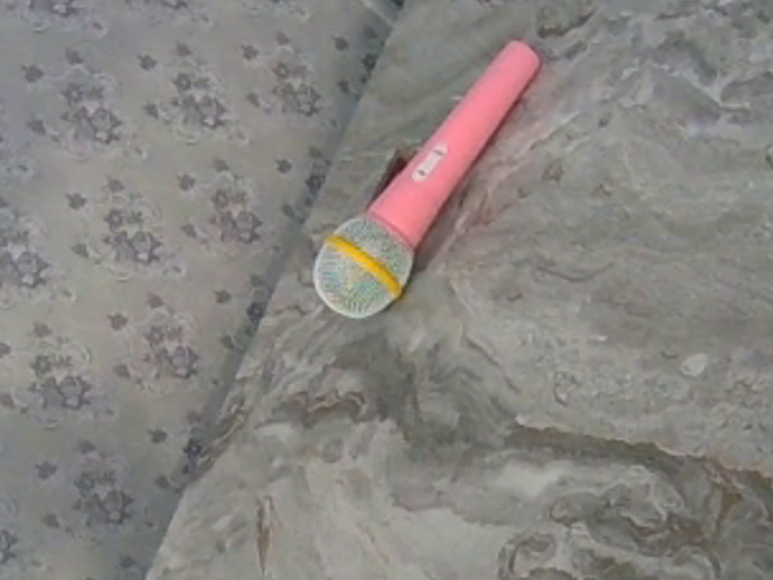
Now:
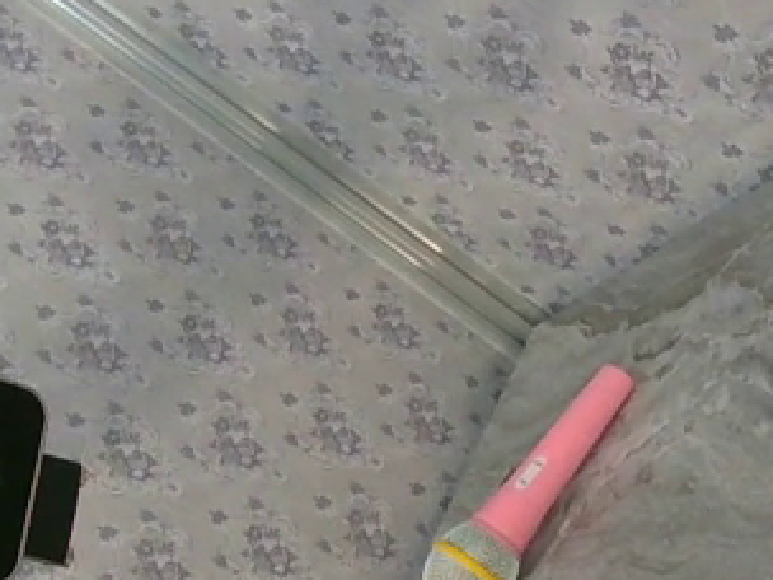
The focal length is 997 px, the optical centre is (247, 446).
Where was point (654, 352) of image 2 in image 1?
[563, 28]
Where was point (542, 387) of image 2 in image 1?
[427, 58]
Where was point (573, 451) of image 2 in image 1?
[474, 139]
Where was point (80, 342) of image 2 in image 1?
out of view
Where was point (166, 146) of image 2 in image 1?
out of view
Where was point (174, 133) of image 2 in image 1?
out of view
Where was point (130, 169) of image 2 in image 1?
out of view
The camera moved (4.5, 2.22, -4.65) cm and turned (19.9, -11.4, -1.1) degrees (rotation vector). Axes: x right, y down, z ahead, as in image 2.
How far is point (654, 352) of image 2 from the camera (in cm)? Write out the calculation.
Match in image 1: (563, 28)
Lens distortion: small
Corrected for the turn = (563, 28) rotated by (-19.9, 11.4, 1.1) degrees = (769, 387)
Parallax in x = 769 - 654 = 115 px
Pixels from centre = 769 - 247 = 522 px
Depth = (focal length × move right - pixels from centre × move ahead) / parallax = (997 × 4.5 - 522 × (-4.65)) / 115 = (4486.5 - (-2427.3)) / 115 = 6913.8 / 115 = 60.1 cm
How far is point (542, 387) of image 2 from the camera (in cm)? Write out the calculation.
Match in image 1: (427, 58)
Lens distortion: small
Corrected for the turn = (427, 58) rotated by (-19.9, 11.4, 1.1) degrees = (628, 418)
Parallax in x = 628 - 542 = 86 px
Pixels from centre = 628 - 247 = 381 px
Depth = (focal length × move right - pixels from centre × move ahead) / parallax = (997 × 4.5 - 381 × (-4.65)) / 86 = (4486.5 - (-1771.65)) / 86 = 6258.15 / 86 = 72.8 cm
